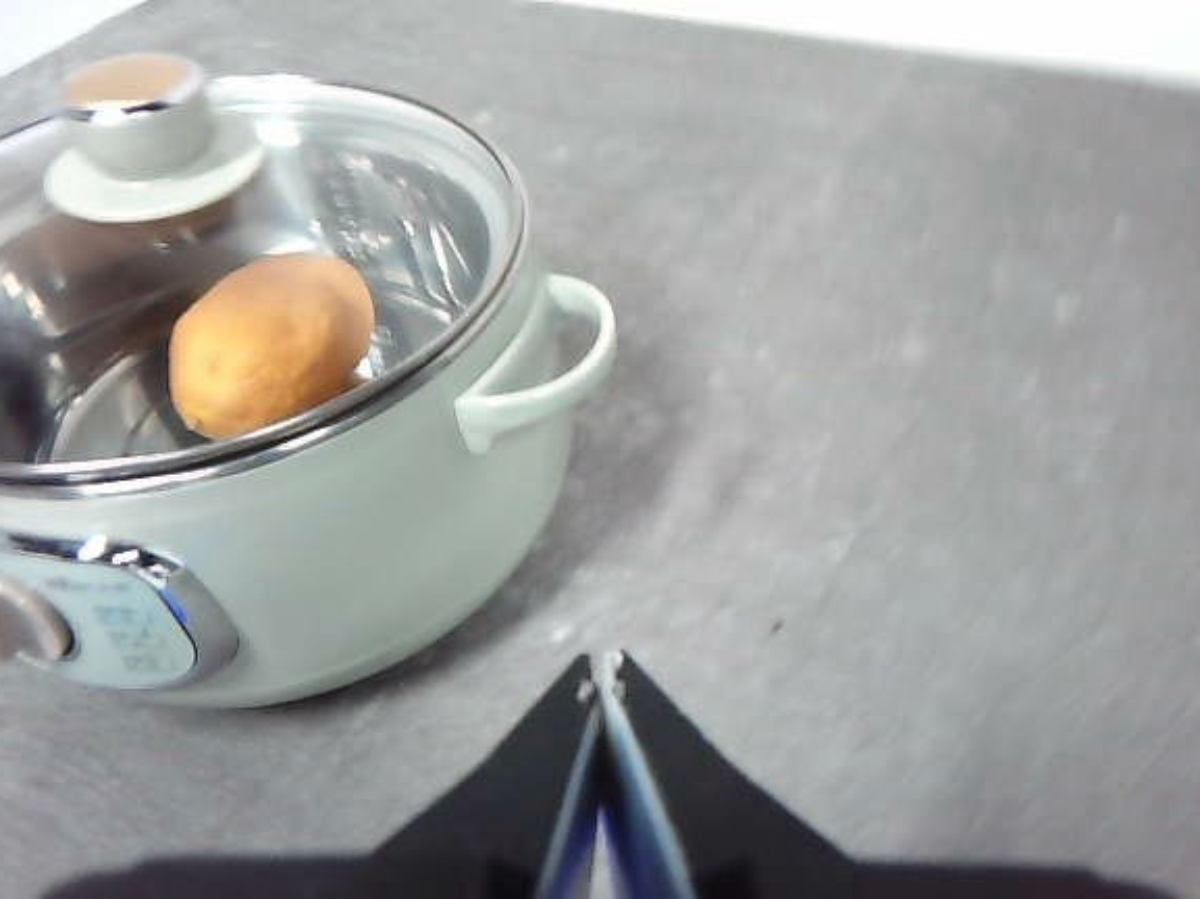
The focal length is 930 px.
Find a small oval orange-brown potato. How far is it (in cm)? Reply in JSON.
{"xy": [269, 344], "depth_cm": 36.1}
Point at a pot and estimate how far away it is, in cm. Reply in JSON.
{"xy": [117, 550], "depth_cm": 27.1}
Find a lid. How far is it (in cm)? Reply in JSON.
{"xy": [71, 240], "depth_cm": 37.9}
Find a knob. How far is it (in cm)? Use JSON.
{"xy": [7, 619], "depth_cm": 28.5}
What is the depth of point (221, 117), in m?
0.310
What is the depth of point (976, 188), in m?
0.568
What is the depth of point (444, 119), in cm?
37.8
